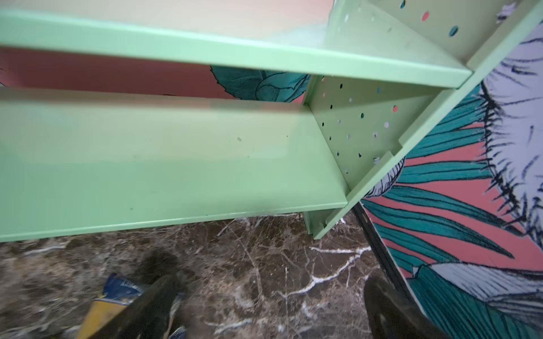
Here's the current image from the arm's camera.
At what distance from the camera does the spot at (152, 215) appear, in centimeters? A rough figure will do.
18 centimeters
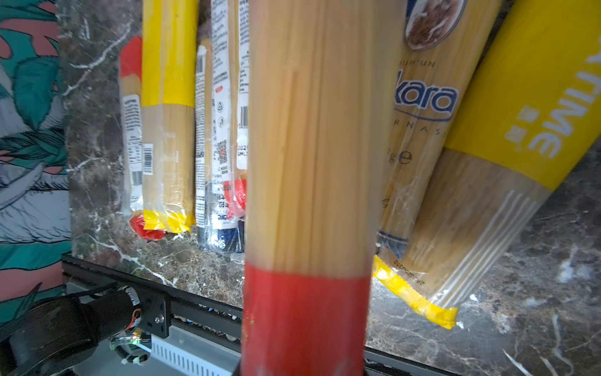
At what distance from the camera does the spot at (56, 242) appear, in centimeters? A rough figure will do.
52 centimeters
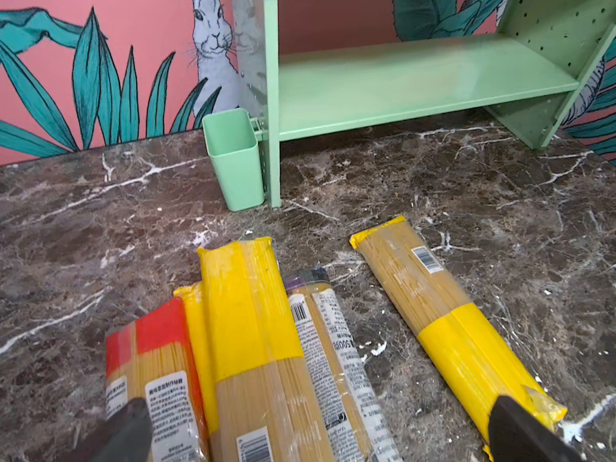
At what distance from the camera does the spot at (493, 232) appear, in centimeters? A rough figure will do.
48 centimeters
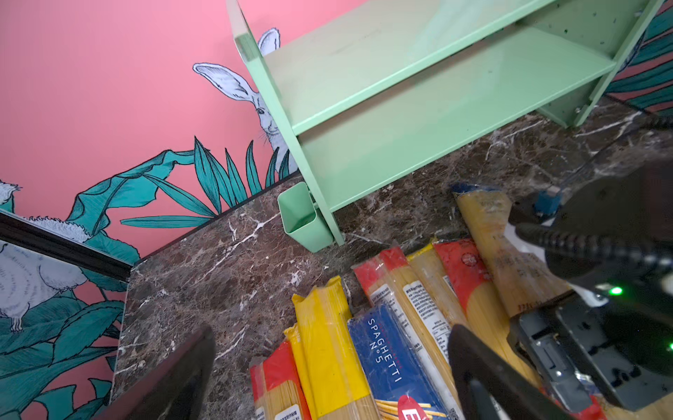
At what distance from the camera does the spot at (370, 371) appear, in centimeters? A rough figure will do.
29 centimeters
